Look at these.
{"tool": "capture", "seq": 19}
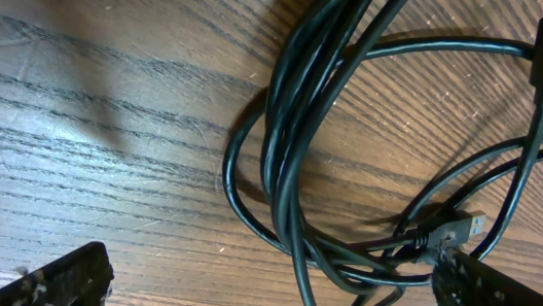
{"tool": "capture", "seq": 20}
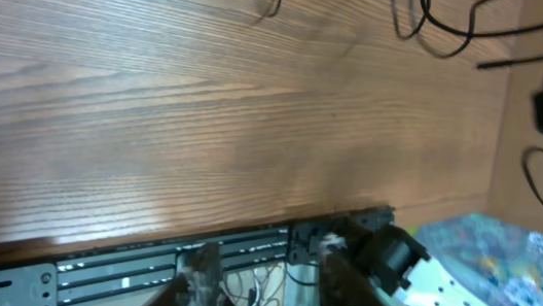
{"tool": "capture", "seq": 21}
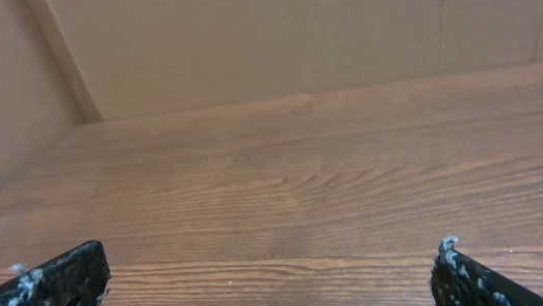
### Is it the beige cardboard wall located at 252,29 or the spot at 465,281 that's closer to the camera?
The spot at 465,281

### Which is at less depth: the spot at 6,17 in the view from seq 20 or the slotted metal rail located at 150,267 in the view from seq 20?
The spot at 6,17 in the view from seq 20

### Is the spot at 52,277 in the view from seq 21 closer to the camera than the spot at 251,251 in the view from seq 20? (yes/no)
Yes

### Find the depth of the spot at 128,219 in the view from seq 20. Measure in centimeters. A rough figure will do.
Roughly 41 centimeters

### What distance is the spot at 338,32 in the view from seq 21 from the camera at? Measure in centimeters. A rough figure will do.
Roughly 56 centimeters

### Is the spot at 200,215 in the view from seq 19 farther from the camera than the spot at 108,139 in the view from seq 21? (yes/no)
No

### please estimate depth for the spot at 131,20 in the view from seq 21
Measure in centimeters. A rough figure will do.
Roughly 60 centimeters

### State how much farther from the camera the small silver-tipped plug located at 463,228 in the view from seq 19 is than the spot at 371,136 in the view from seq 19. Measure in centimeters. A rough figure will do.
Roughly 4 centimeters

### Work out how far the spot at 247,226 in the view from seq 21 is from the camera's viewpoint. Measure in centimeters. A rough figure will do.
Roughly 36 centimeters

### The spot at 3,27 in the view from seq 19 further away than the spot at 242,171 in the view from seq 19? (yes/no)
No

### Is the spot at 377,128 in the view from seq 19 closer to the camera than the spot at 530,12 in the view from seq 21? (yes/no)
Yes

